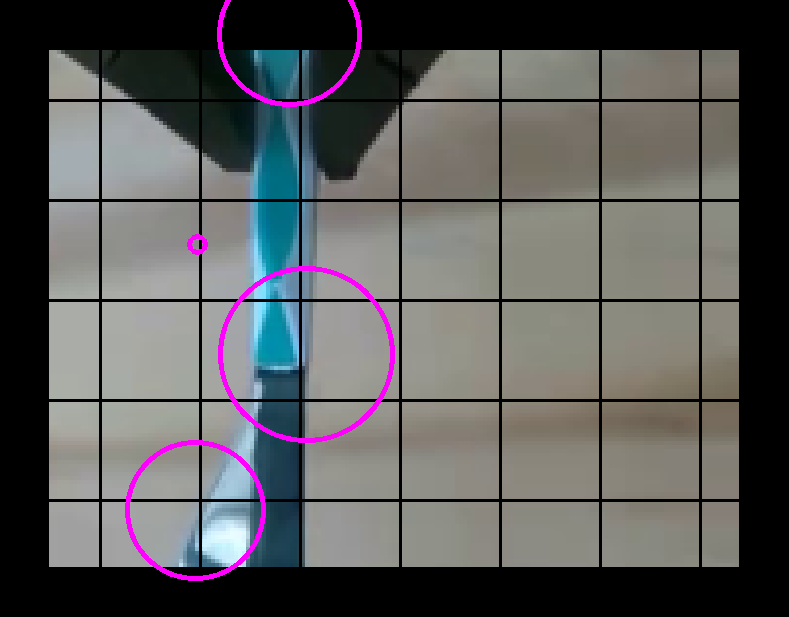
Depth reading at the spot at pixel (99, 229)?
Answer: 19.2cm
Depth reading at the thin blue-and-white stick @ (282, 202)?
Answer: 9.5cm
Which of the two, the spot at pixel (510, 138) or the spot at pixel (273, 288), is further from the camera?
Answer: the spot at pixel (510, 138)
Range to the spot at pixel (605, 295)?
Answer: 14.0cm
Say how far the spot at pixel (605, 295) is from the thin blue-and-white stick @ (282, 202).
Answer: 6.9cm
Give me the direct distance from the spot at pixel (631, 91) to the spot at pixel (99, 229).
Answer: 13.0cm
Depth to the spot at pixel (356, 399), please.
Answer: 15.2cm
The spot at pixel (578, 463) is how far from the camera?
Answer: 13.4cm
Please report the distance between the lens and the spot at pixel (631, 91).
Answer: 14.8cm
